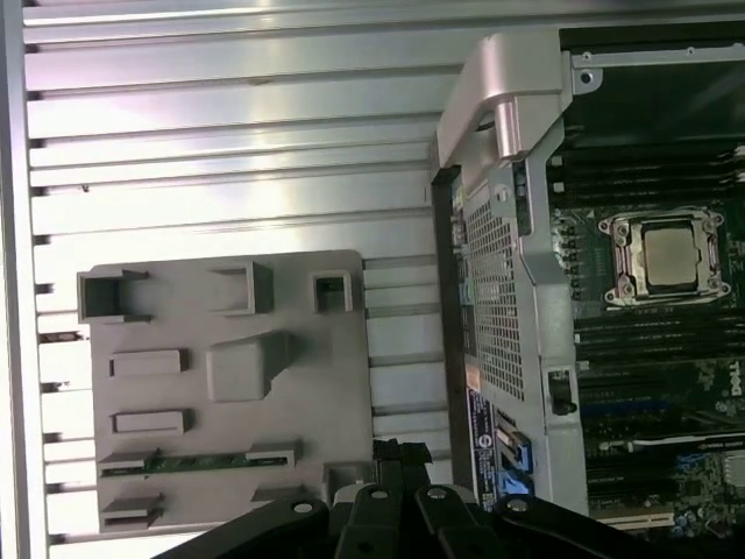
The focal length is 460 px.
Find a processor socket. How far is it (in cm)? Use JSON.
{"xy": [666, 250], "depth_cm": 35.7}
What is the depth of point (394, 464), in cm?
14.9
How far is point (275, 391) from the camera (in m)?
0.364
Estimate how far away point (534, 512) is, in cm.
11.2
